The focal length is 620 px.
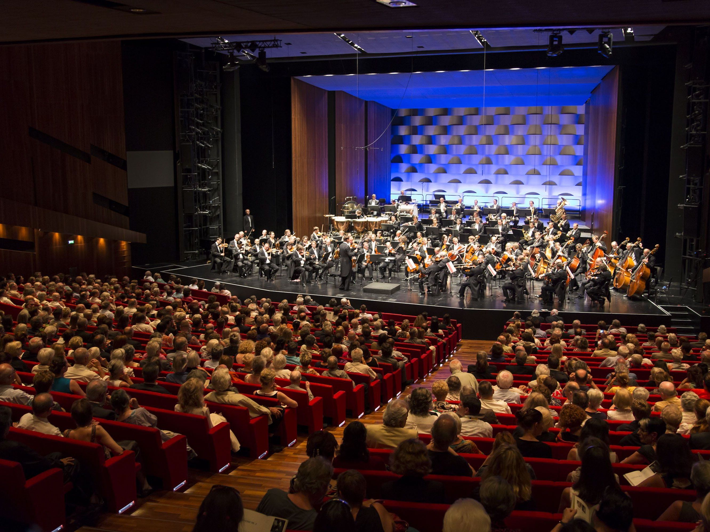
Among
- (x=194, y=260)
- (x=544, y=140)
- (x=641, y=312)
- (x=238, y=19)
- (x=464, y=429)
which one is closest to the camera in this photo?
(x=238, y=19)

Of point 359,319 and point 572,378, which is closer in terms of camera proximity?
point 572,378

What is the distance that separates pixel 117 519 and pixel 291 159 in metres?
16.5

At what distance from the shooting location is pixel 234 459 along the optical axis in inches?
196

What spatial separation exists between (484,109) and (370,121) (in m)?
5.05

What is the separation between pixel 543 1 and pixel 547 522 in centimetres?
241

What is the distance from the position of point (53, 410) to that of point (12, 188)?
10341mm

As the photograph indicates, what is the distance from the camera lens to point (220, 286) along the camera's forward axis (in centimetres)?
1411

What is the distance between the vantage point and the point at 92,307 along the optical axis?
27.1 feet

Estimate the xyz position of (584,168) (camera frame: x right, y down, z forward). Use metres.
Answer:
(8.39, -3.58, 22.75)

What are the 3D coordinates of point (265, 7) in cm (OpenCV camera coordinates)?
(-46, -131, 316)

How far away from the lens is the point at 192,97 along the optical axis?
16.8 meters

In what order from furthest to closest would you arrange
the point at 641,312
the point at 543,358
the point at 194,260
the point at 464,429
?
the point at 194,260 → the point at 641,312 → the point at 543,358 → the point at 464,429

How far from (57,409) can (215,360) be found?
5.33 feet

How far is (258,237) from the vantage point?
65.4 feet

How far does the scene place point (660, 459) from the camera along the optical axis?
323cm

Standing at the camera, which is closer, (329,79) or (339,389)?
(339,389)

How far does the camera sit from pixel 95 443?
147 inches

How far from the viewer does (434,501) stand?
2973mm

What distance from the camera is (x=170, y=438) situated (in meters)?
4.24

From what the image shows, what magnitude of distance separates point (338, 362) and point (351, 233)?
13.5m

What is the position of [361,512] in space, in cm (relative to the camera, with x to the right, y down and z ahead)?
(3, 99, 249)

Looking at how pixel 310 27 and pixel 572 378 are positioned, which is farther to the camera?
pixel 572 378
